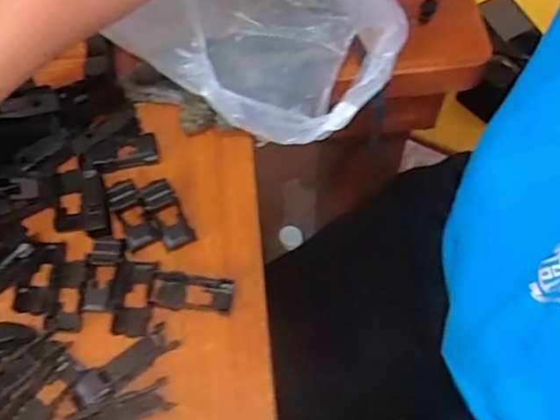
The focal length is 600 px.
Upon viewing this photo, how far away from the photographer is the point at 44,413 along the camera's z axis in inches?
14.36

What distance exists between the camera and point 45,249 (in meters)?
0.412

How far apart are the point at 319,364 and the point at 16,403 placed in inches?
10.73

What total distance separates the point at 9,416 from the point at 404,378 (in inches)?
13.00

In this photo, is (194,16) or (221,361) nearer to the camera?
(221,361)

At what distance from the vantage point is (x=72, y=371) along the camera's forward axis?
1.238 ft

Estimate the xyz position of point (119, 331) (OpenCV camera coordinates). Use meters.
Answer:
(-0.105, 0.080, 0.385)

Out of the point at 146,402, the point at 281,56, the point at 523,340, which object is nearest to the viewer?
the point at 523,340

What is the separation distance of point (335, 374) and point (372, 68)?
0.272 m

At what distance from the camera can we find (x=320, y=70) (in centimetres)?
44.8

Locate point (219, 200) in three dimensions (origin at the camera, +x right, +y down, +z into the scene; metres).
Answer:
(-0.044, -0.007, 0.430)

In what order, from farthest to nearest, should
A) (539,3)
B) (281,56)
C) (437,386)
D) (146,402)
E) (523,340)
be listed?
(539,3) → (437,386) → (281,56) → (146,402) → (523,340)

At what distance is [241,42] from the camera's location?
456 millimetres

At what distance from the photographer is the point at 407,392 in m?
0.534

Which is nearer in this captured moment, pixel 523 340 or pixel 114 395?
pixel 523 340

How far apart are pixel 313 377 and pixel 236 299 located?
18.8 cm

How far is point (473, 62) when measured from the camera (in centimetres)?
48.6

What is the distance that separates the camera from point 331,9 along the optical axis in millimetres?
447

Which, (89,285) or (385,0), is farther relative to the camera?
(385,0)

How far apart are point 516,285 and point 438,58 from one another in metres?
0.228

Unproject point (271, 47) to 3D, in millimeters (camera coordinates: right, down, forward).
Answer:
(-7, -122, 450)

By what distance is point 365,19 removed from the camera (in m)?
0.449

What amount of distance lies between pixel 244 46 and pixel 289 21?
3.8cm
